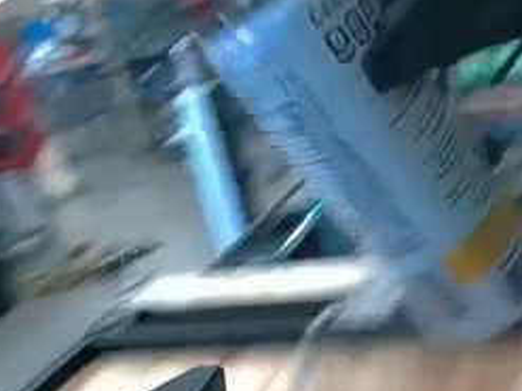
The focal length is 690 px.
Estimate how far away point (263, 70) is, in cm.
22.1
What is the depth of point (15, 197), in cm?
442.6
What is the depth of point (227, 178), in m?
2.525
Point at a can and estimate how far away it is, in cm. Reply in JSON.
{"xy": [370, 144], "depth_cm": 23.6}
